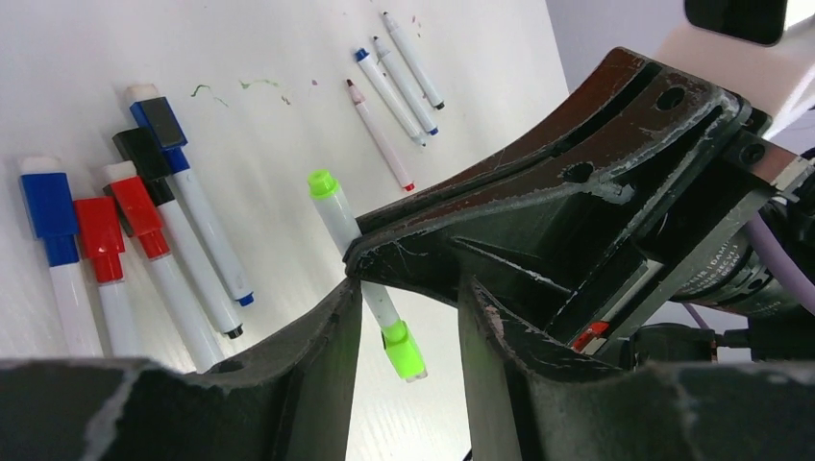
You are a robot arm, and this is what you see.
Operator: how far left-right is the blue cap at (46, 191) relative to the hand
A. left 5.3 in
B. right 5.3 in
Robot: A
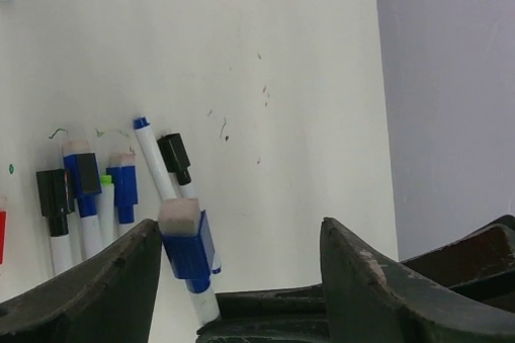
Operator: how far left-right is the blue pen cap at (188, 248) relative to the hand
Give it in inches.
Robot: Left 0.6 in.
